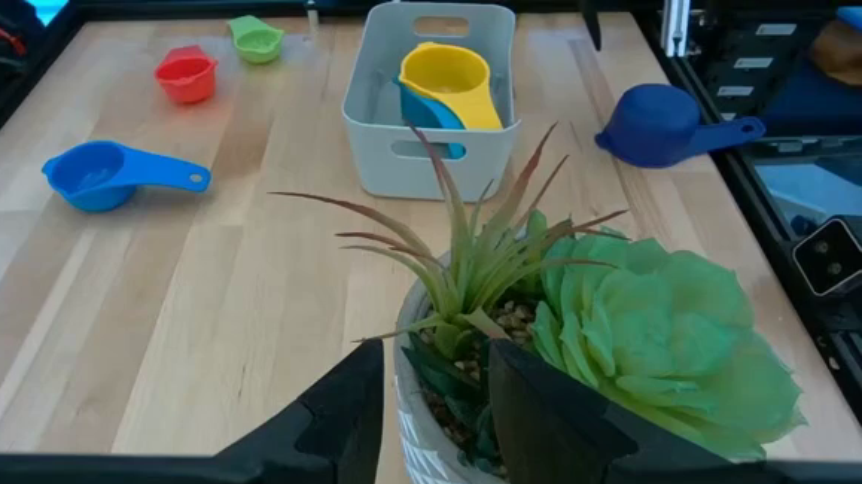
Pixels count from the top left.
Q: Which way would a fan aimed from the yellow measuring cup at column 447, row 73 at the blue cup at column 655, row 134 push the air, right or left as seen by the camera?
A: Right.
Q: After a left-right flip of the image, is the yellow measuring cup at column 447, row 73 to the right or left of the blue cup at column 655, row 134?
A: Right.
